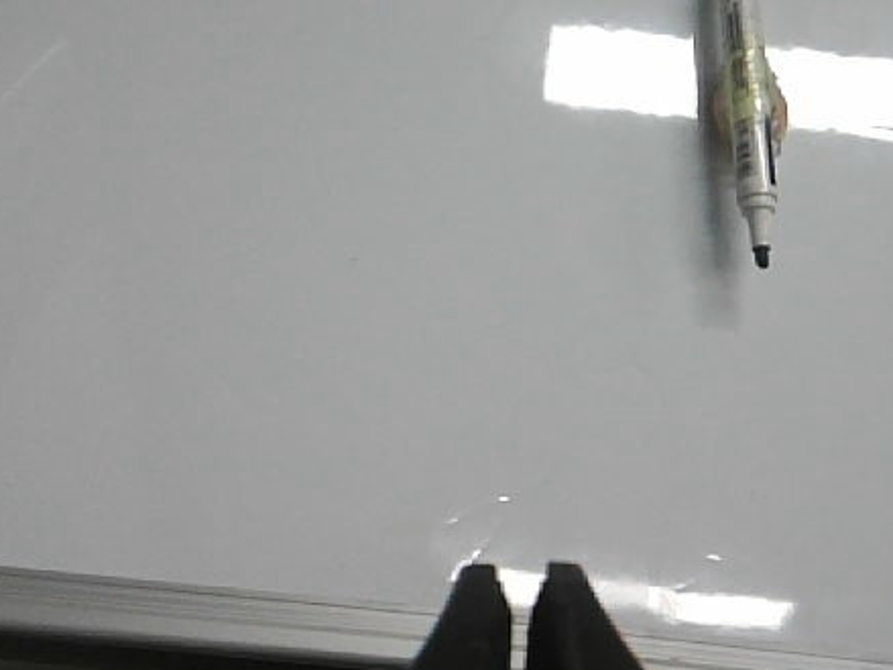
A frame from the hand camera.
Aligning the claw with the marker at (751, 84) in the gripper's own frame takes 3.5 inches to the right and 1.3 inches up.
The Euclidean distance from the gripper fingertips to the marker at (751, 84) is 11.9 inches.
